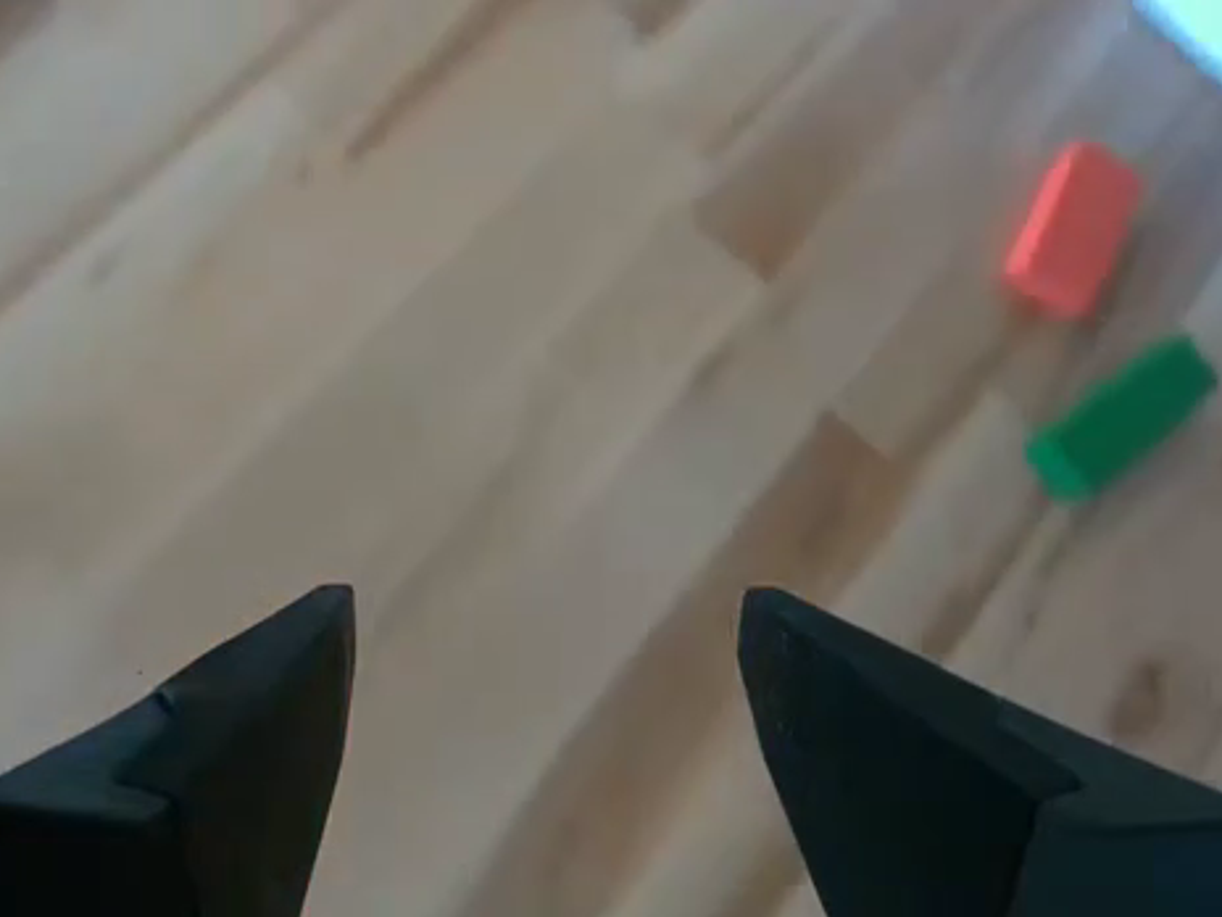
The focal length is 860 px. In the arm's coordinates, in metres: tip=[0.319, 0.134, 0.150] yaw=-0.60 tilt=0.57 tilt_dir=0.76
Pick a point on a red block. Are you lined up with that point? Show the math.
Red block: at (1062, 262)
Going straight down, the gripper lands at: (451, 650)
Gap right in the picture ≈ 0.225 m
Gap up in the picture ≈ 0.141 m
Picture right, in the arm's axes = (cos(yaw), sin(yaw)) = (cos(-0.60), sin(-0.60)) = (0.825, -0.565)
Picture up, in the arm's axes = (-sin(yaw), cos(yaw)) = (0.565, 0.825)
Move = gap right × picture right + gap up × picture up = 0.225 × (0.825, -0.565) + 0.141 × (0.565, 0.825) = (0.265, -0.011) m
New position = tip + move = (0.319, 0.134) + (0.265, -0.011) = (0.584, 0.123) m
Distance to move = √(0.265² + (-0.011)²) = 0.265 m
Lined up (within 0.02 m)? 0.265 ≥ 0.02, so no
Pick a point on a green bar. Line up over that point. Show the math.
Green bar: at (1139, 407)
Going straight down, the gripper lands at: (451, 650)
Gap right in the picture ≈ 0.250 m
Gap up in the picture ≈ 0.086 m
Picture right, in the arm's axes = (cos(yaw), sin(yaw)) = (cos(-0.60), sin(-0.60)) = (0.825, -0.565)
Picture up, in the arm's axes = (-sin(yaw), cos(yaw)) = (0.565, 0.825)
Move = gap right × picture right + gap up × picture up = 0.250 × (0.825, -0.565) + 0.086 × (0.565, 0.825) = (0.255, -0.070) m
New position = tip + move = (0.319, 0.134) + (0.255, -0.070) = (0.574, 0.064) m
Distance to move = √(0.255² + (-0.070)²) = 0.264 m
Already lined up (within 0.02 m)? 0.264 ≥ 0.02, so no
